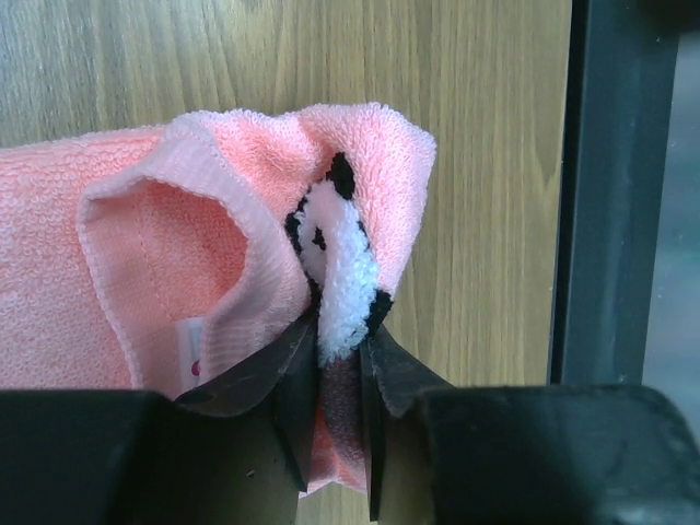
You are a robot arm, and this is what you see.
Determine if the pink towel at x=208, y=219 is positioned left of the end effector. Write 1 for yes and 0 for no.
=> 1
